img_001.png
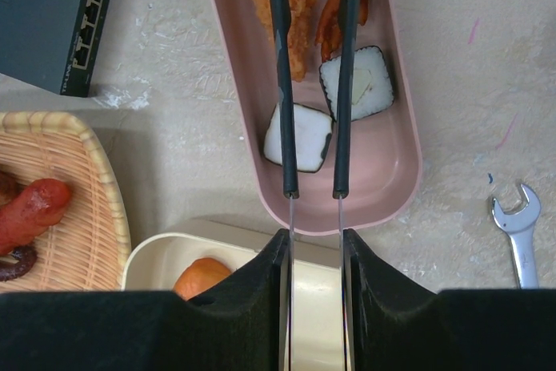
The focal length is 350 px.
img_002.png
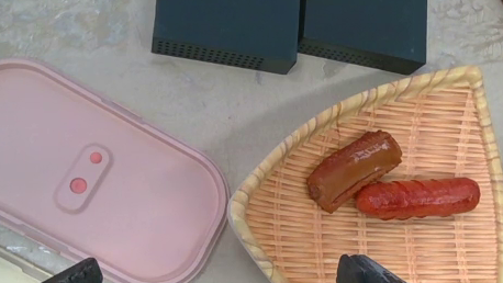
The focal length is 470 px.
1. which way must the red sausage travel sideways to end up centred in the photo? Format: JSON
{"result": "left"}
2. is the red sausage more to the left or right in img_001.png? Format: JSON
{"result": "left"}
